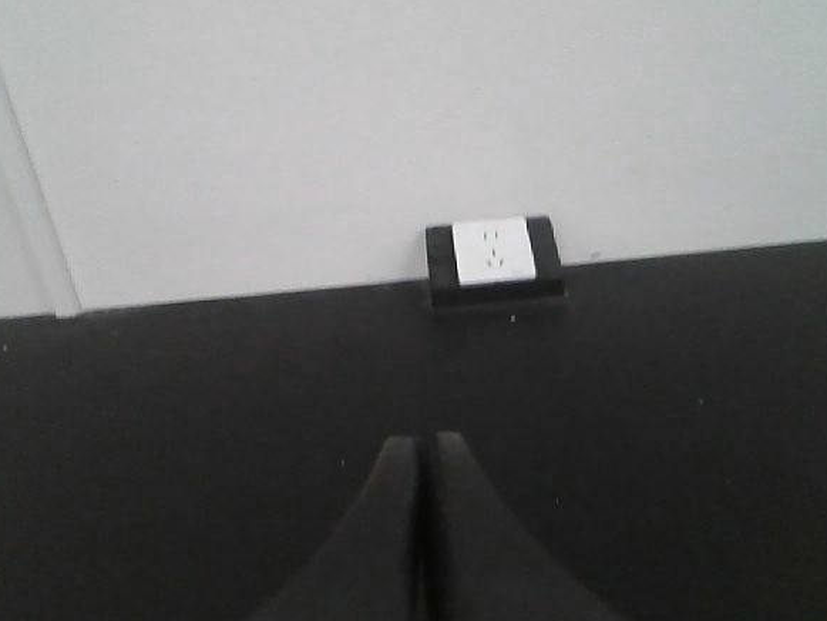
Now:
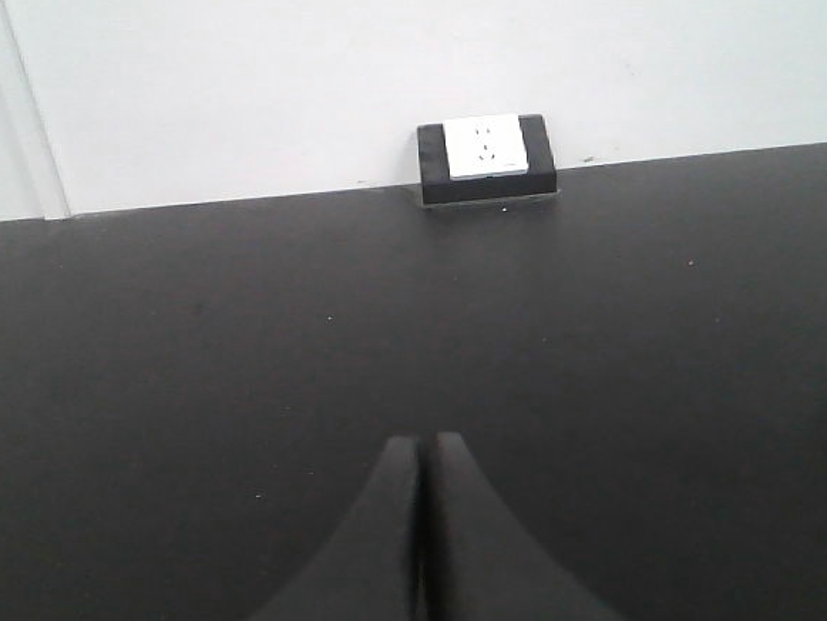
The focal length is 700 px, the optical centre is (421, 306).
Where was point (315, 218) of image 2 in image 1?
[325, 324]
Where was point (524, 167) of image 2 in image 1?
[532, 273]
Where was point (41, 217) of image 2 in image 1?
[52, 313]
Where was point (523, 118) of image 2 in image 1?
[530, 221]
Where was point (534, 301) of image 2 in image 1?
[546, 448]
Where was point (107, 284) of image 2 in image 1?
[121, 410]
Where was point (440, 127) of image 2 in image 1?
[449, 230]
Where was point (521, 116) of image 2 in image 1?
[529, 218]
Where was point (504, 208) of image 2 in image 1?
[513, 315]
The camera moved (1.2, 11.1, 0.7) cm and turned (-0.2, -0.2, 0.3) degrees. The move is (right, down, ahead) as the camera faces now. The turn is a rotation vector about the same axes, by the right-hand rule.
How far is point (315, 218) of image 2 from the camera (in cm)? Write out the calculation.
Same point in image 1: (325, 324)
Lens distortion: small
Corrected for the turn = (325, 324) rotated by (0.2, 0.2, -0.3) degrees = (328, 322)
Disparity in y = 322 - 218 = 104 px
Pixels from centre = 322 - 306 = 16 px
Depth = (focal length * move down - pixels from centre * move ahead) / disparity = (700 * 11.1 - 16 * 0.7) / 104 = (7770 - 11.2) / 104 = 7758.8 / 104 = 74.6 cm
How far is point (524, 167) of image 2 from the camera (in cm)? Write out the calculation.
Same point in image 1: (532, 273)
Lens distortion: small
Corrected for the turn = (532, 273) rotated by (0.2, 0.2, -0.3) degrees = (534, 270)
Disparity in y = 270 - 167 = 103 px
Pixels from centre = 270 - 306 = -36 px
Depth = (focal length * move down - pixels from centre * move ahead) / disparity = (700 * 11.1 - (-36) * 0.7) / 103 = (7770 - (-25.2)) / 103 = 7795.2 / 103 = 75.7 cm
